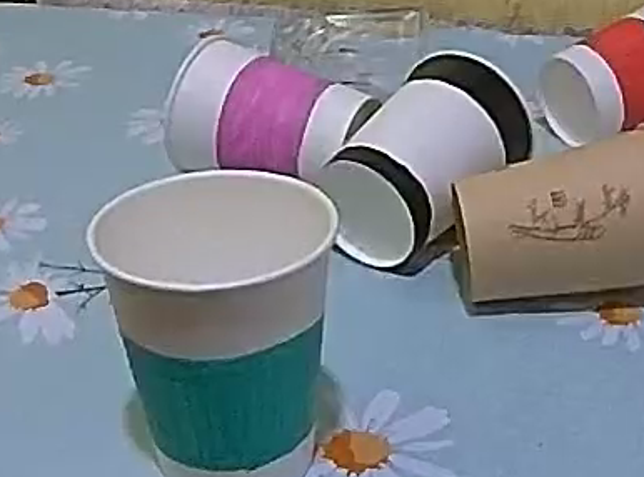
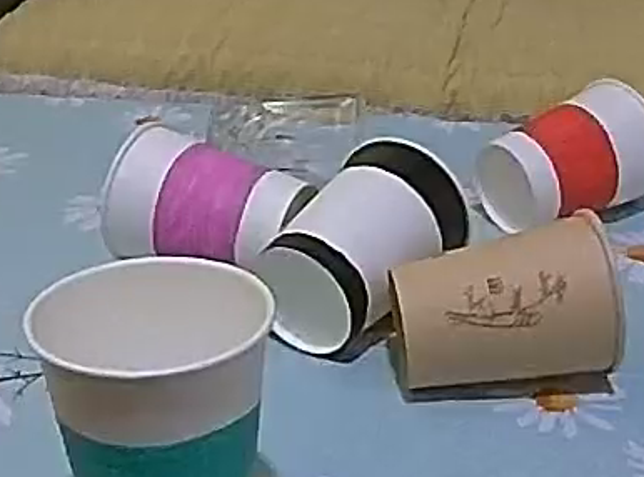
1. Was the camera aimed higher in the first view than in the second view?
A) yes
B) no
B
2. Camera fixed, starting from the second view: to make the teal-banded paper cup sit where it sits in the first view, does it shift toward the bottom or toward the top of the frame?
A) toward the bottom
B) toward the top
B
